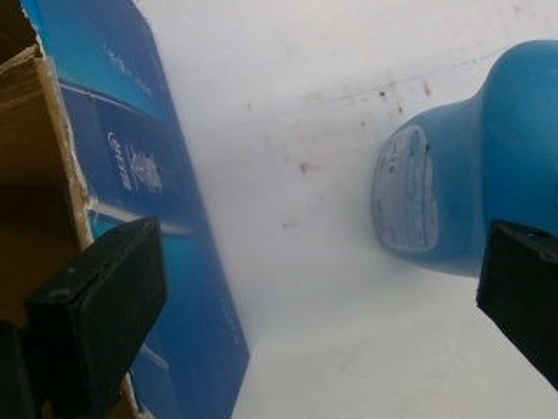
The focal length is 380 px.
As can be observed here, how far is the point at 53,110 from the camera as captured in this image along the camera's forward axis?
106 mm

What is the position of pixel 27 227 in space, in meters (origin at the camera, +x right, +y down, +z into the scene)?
(-0.146, 0.011, 0.220)

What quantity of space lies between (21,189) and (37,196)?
0.013 metres

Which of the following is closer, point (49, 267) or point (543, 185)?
point (543, 185)

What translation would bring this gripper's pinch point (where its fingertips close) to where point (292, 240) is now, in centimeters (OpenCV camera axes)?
(-0.1, 1.4, 15.5)

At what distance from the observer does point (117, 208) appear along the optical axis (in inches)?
4.95

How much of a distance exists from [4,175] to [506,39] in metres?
0.326

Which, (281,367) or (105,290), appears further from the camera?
(281,367)

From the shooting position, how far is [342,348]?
0.269m

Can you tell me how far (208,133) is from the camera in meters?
0.269

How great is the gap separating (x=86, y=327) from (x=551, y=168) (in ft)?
0.360

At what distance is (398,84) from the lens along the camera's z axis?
0.266 m

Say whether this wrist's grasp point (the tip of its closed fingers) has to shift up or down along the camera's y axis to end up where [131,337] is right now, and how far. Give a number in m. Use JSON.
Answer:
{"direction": "down", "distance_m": 0.020}

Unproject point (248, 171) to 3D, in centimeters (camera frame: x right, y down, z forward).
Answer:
(-2.1, -2.6, 26.8)

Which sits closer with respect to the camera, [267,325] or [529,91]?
[529,91]

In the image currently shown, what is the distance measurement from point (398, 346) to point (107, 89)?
24.2 centimetres

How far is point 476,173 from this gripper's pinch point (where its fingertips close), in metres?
0.055

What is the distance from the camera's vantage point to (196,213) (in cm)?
23.8

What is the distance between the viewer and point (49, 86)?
106 mm

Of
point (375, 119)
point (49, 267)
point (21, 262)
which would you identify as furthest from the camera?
point (375, 119)

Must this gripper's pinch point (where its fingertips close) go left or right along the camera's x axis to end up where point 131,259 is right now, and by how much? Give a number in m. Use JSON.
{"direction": "left", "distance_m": 0.042}

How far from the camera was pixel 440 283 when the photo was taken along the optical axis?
0.876 ft

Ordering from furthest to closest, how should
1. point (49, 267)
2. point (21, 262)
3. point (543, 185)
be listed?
point (49, 267) > point (21, 262) > point (543, 185)

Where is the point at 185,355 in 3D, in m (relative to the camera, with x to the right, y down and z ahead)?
(-0.038, 0.059, 0.153)

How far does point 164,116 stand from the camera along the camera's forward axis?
22.8 cm

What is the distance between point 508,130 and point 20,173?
0.221m

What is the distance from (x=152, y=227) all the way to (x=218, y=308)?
0.145 meters
